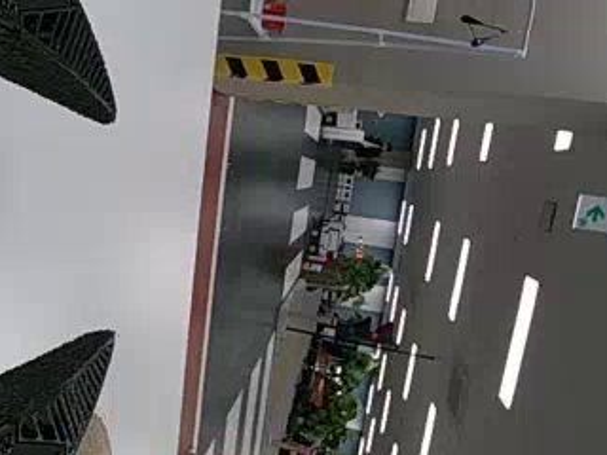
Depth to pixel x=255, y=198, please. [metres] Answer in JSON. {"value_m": 4.190}
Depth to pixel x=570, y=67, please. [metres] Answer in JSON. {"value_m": 1.832}
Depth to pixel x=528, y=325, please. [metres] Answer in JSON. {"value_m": 3.798}
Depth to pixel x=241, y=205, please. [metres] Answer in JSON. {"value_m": 3.787}
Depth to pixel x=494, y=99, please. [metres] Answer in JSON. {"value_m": 1.989}
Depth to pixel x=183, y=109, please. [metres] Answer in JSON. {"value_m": 0.463}
